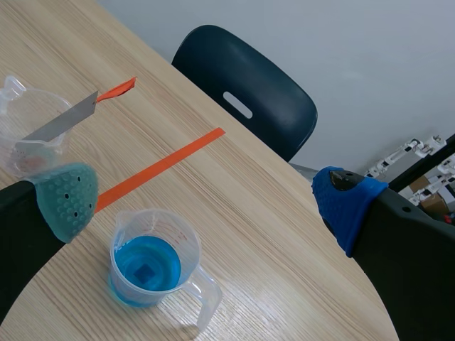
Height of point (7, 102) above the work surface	7 centimetres.
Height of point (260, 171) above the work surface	0 centimetres.
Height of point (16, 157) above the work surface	6 centimetres.
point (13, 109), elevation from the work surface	6 centimetres.
